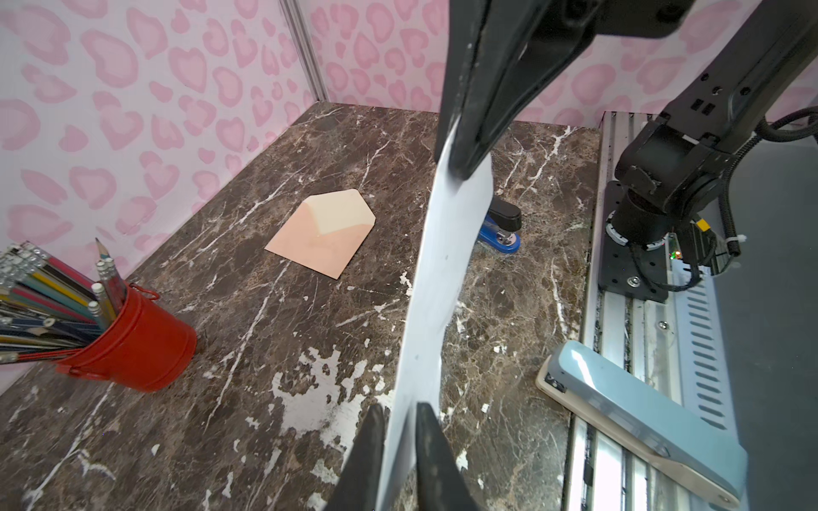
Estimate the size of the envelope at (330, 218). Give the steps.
Real span ≈ 17.1 cm
Edge pixels: (300, 264), (351, 189)
Span in the image = √((351 − 300)² + (264 − 189)²) = 91 px
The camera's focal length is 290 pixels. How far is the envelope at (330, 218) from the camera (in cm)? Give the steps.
Depth = focal length × real span ÷ span in the image = 290 × 17.1 ÷ 91 = 54.5 cm
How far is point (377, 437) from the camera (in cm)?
7.6
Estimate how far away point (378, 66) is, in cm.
73.1
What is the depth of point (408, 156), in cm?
59.6
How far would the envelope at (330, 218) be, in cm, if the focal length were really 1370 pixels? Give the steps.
Depth = focal length × real span ÷ span in the image = 1370 × 17.1 ÷ 91 = 257.4 cm
